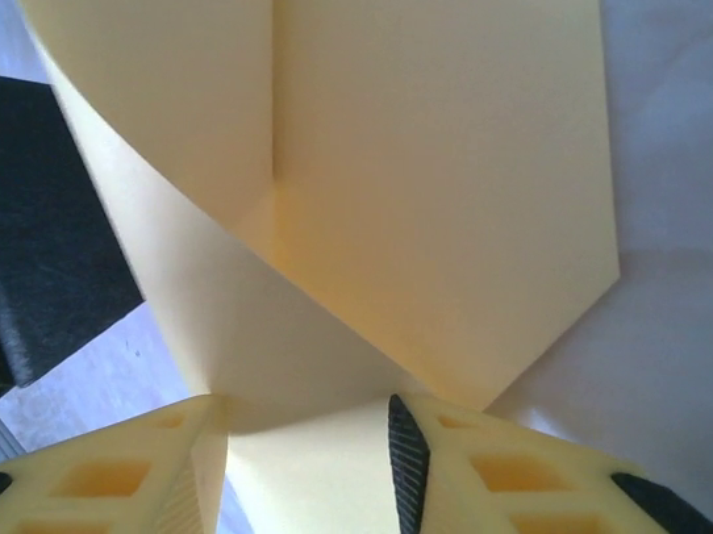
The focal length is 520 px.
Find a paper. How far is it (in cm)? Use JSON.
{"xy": [345, 151], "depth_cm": 11.3}
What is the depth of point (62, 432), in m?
0.35
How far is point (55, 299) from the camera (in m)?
0.10
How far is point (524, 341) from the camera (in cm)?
9.3
